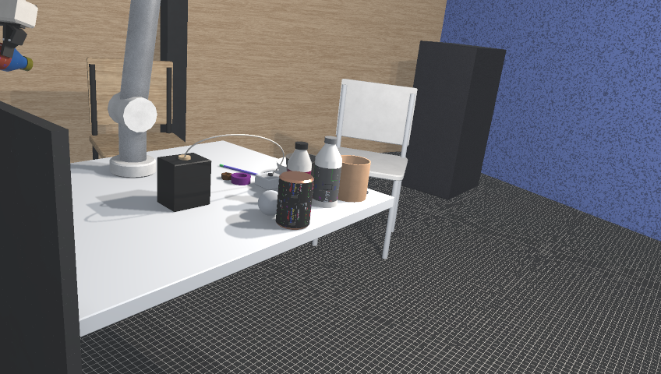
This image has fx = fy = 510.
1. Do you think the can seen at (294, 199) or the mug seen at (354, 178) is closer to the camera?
Going with the can.
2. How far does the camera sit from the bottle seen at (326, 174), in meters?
Estimated at 1.19 m.
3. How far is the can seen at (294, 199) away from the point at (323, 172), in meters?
That's roughly 0.17 m.
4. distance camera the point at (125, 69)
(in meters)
The point at (125, 69) sits about 1.22 m away.
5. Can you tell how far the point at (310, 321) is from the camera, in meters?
Depth: 2.04 m.
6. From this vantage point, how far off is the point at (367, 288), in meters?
Somewhere near 2.34 m.
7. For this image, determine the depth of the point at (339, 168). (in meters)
Roughly 1.20 m from the viewpoint.
